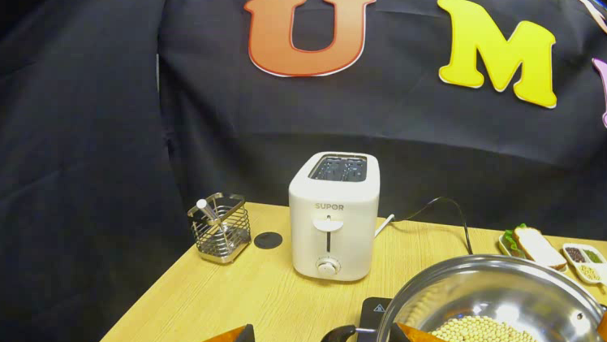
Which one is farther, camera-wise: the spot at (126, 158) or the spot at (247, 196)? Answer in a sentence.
Looking at the spot at (126, 158) and the spot at (247, 196), the one further back is the spot at (247, 196).
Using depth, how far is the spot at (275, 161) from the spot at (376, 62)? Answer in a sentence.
A straight line from the spot at (275, 161) to the spot at (376, 62) would be 348 mm long.
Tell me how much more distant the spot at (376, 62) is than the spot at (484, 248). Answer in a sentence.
The spot at (376, 62) is more remote from the camera than the spot at (484, 248) by 112 mm.
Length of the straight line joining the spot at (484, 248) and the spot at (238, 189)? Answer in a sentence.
distance from the spot at (484, 248) to the spot at (238, 189) is roughly 606 mm
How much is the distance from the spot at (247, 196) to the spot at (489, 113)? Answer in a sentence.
The spot at (247, 196) and the spot at (489, 113) sit about 645 mm from each other.
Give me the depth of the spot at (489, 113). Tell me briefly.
The depth of the spot at (489, 113) is 476 mm.
